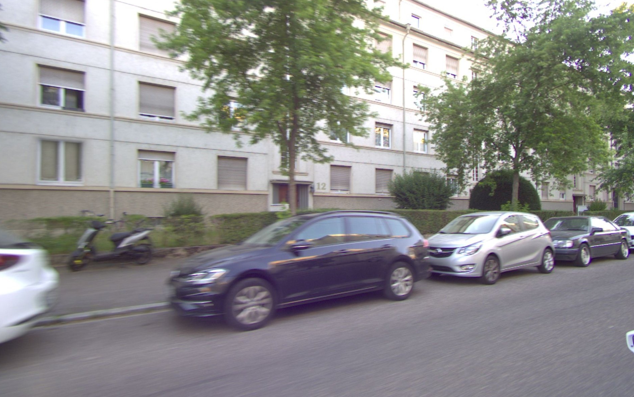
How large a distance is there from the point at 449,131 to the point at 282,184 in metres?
9.42

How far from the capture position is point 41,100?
1369cm

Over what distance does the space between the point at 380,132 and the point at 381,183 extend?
335 centimetres

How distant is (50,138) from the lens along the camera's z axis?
13.7m

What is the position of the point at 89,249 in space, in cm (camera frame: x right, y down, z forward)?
(-531, 114, 779)

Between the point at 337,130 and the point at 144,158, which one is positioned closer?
the point at 337,130

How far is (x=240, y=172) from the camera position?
17760mm

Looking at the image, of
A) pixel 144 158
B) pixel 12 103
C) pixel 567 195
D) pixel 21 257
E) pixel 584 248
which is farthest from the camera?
pixel 567 195

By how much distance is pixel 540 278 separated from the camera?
693 cm

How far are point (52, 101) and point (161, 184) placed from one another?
17.3 ft

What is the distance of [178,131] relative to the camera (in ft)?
52.8

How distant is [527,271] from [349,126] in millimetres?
6177

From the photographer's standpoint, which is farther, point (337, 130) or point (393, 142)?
point (393, 142)

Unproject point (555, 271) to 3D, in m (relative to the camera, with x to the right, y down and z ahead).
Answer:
(5.64, 1.65, 7.73)

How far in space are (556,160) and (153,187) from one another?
1772 centimetres

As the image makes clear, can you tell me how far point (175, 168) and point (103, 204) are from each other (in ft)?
11.0

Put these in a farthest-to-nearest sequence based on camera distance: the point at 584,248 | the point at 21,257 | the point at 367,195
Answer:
1. the point at 367,195
2. the point at 584,248
3. the point at 21,257

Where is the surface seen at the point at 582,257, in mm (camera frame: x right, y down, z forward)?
(7931, 1697, 9776)

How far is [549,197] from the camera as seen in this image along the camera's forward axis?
110 ft

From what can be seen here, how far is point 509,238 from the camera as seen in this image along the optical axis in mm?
7145

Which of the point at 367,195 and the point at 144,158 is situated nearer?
the point at 144,158

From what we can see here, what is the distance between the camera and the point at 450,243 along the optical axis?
6891mm

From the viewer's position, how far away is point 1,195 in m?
12.9
